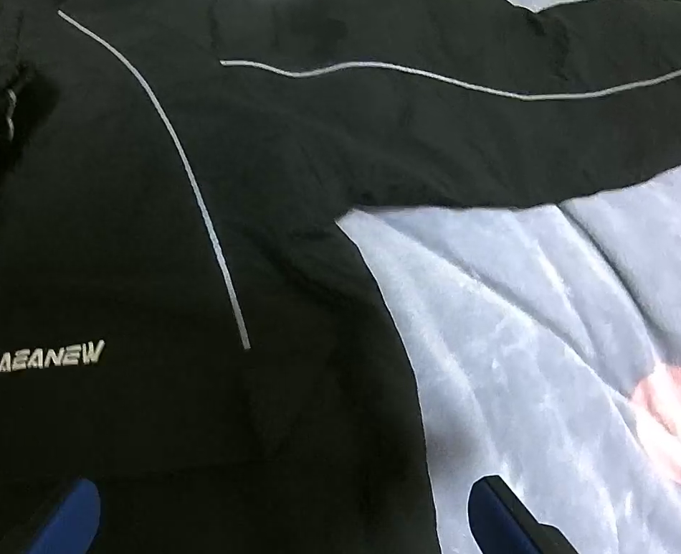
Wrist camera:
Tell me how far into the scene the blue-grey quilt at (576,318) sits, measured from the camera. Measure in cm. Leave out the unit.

28

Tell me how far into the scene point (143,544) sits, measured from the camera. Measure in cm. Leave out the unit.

17

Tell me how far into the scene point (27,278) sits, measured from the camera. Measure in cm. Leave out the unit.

21

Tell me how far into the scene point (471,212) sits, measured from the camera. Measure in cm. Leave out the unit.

30

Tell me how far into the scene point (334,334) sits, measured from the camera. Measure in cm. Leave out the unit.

23

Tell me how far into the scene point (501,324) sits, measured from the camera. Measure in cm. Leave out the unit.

27

